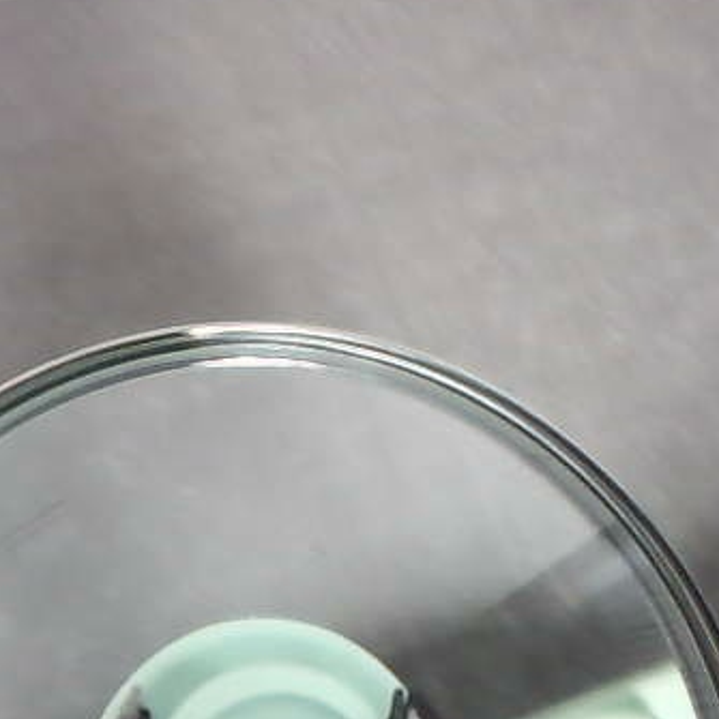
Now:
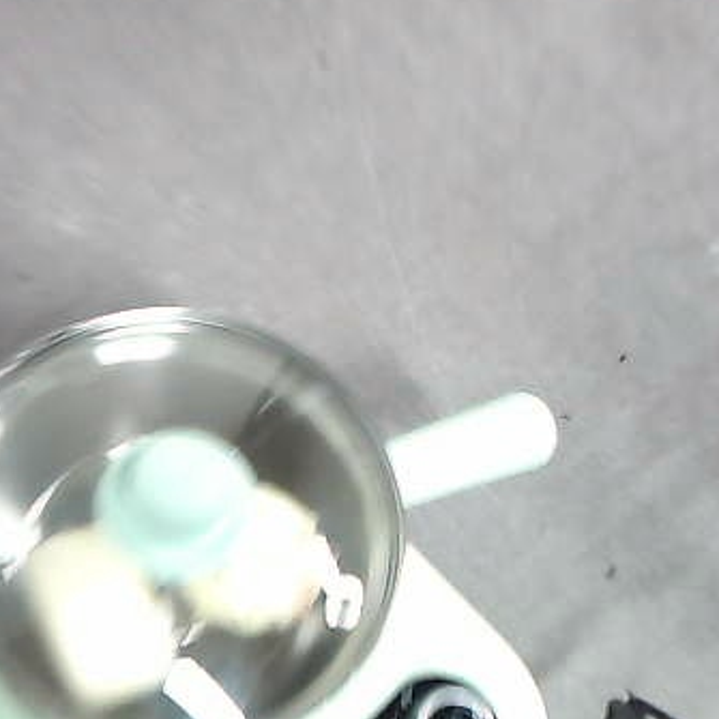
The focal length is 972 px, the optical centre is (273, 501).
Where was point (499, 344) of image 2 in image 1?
out of view
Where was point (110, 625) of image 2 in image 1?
out of view
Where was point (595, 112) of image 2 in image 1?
out of view
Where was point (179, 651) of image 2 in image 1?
out of view
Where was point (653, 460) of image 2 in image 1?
out of view
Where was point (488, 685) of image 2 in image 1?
out of view
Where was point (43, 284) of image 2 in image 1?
out of view
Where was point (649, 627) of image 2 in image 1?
out of view
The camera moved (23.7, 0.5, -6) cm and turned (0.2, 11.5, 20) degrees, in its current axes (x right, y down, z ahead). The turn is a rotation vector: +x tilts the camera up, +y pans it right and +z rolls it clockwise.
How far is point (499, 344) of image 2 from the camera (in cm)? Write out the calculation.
In image 1: out of view, so can't triangulate
Estimated depth ~ 53.8 cm
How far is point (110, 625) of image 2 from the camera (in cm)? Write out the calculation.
In image 1: out of view, so can't triangulate
Estimated depth ~ 32.4 cm
